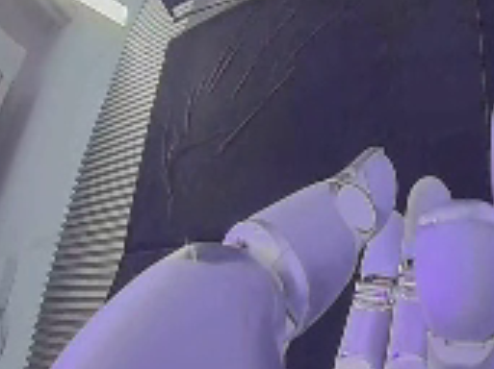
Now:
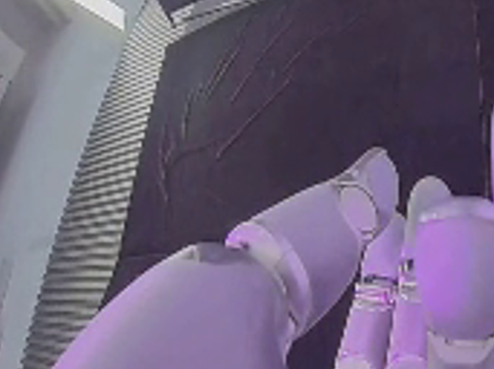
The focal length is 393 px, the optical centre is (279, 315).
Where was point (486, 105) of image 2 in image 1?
[488, 96]
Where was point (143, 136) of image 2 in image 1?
[146, 132]
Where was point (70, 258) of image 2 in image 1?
[74, 254]
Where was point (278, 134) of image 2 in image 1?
[282, 125]
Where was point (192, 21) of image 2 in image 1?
[193, 15]
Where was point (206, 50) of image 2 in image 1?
[208, 44]
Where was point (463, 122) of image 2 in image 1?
[466, 110]
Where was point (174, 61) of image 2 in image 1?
[177, 56]
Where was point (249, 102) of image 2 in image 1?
[252, 94]
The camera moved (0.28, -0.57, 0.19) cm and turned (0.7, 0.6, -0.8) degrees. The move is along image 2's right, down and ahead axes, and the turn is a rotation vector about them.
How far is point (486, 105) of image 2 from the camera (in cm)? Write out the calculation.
Match in image 1: (488, 96)
Lens distortion: too large to triangulate
Estimated depth: about 72.3 cm
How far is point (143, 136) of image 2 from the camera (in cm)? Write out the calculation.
Match in image 1: (146, 132)
Lens distortion: too large to triangulate
Estimated depth: about 120.3 cm
